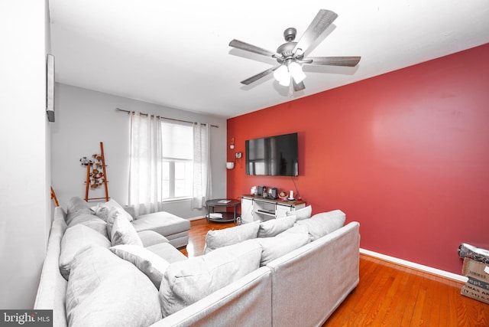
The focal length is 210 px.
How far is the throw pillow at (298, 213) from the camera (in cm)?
215.7
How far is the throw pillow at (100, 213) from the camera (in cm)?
233.8
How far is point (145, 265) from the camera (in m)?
1.14
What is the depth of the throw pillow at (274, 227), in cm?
171.9
